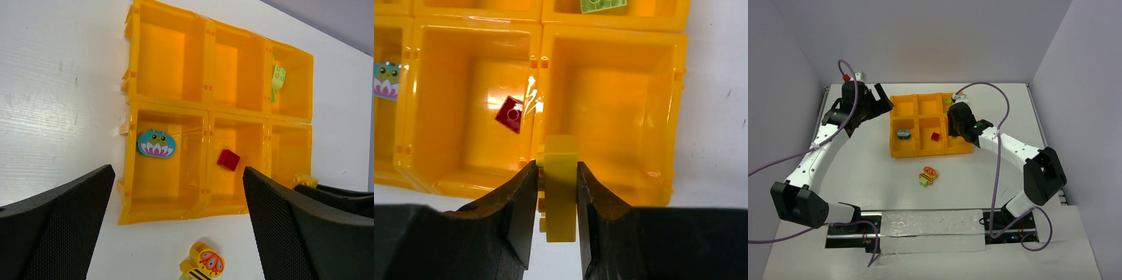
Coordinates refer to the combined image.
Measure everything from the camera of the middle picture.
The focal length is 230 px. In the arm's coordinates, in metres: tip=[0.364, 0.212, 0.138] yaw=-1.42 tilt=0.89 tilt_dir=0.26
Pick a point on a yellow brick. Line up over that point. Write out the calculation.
Yellow brick: at (561, 186)
Where the gripper would land: (557, 167)
Gap right in the picture ≈ 0.005 m
Gap up in the picture ≈ -0.009 m
Picture right, in the arm's axes = (cos(yaw), sin(yaw)) = (cos(-1.42), sin(-1.42)) = (0.150, -0.989)
Picture up, in the arm's axes = (-sin(yaw), cos(yaw)) = (0.989, 0.150)
Move = gap right × picture right + gap up × picture up = 0.005 × (0.150, -0.989) + (-0.009) × (0.989, 0.150) = (-0.008, -0.006) m
Target = tip + move = (0.364, 0.212) + (-0.008, -0.006) = (0.356, 0.206) m
Length of the move = √((-0.008)² + (-0.006)²) = 0.010 m
Already lined up (within 0.02 m)? 0.010 < 0.02, so yes
